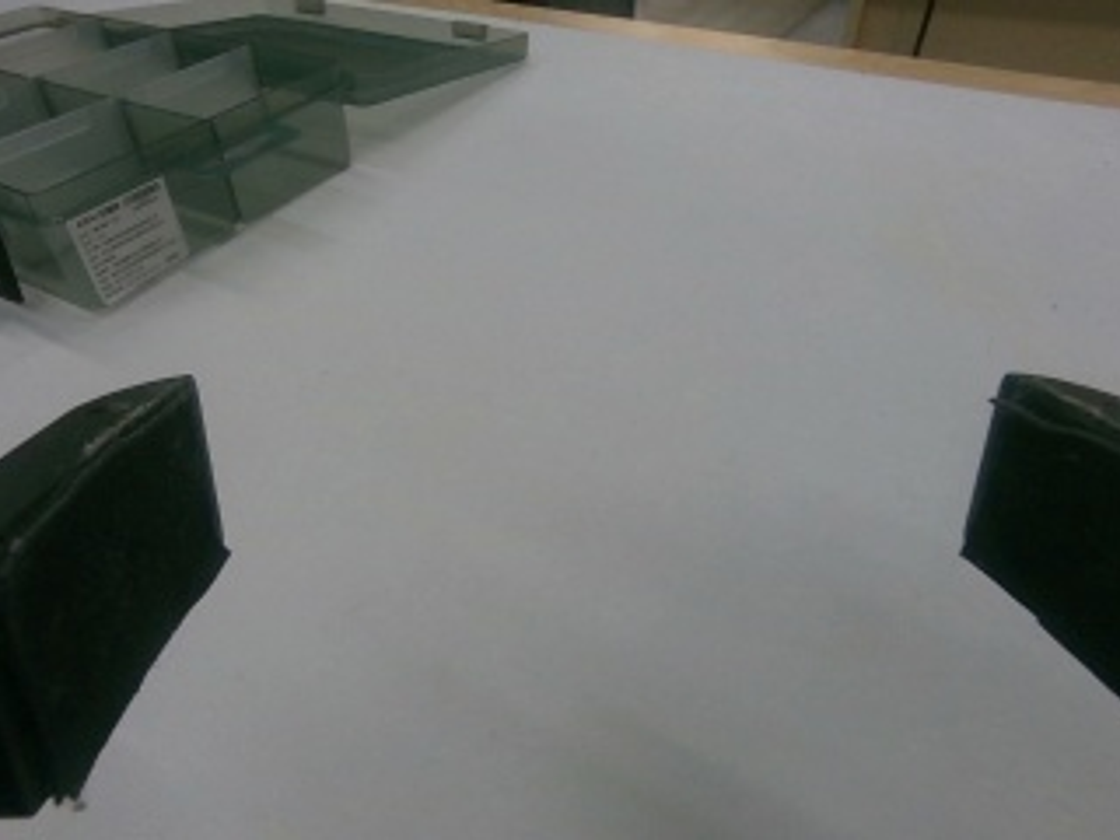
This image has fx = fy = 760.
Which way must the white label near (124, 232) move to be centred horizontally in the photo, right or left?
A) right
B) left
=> A
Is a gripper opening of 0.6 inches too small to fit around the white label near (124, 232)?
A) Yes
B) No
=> A
